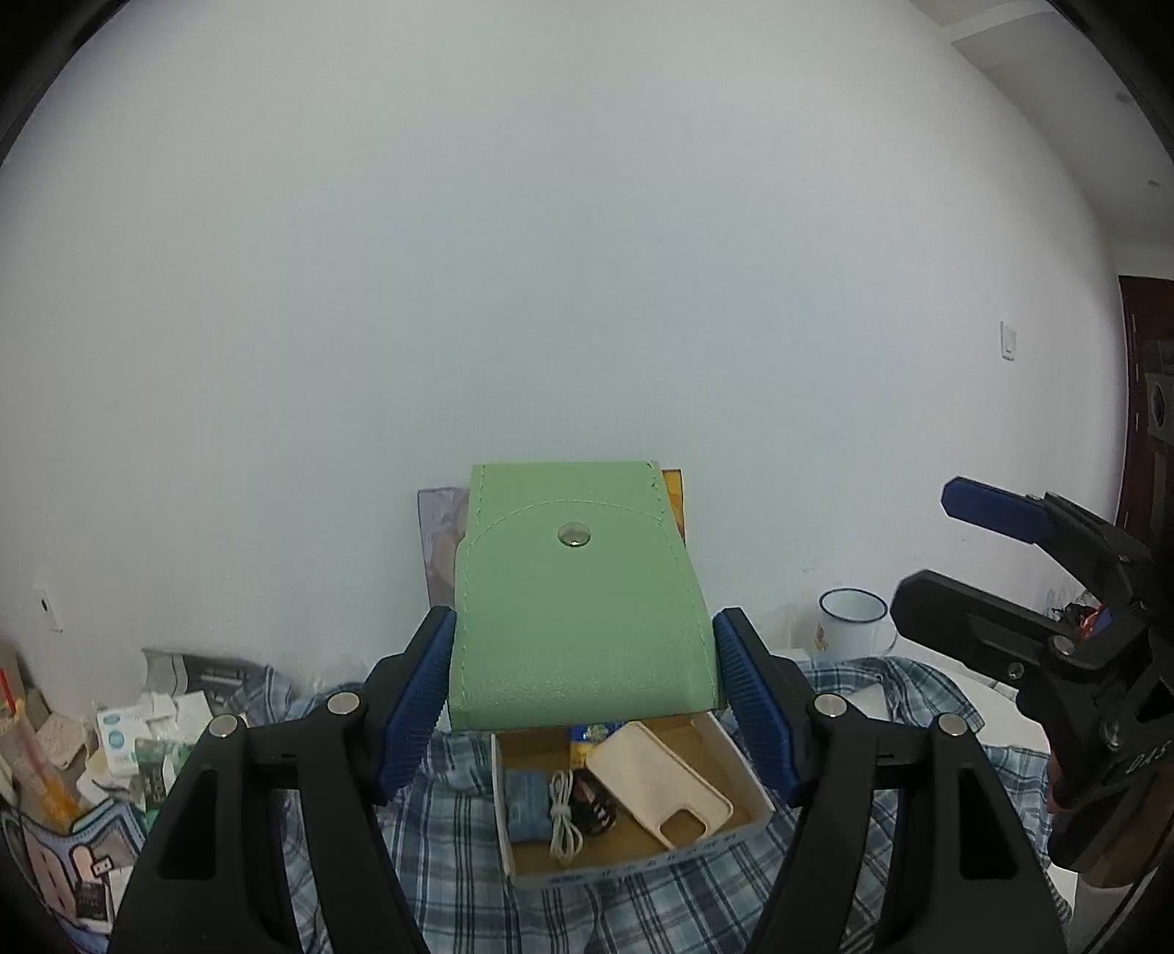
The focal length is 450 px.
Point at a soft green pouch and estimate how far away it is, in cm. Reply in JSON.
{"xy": [596, 630], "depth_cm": 11.0}
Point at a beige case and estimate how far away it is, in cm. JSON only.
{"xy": [650, 780], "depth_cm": 36.9}
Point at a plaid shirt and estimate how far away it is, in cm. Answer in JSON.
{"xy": [454, 789], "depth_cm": 38.0}
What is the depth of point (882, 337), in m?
0.580
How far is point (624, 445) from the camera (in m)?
0.519
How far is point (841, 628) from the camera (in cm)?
52.0
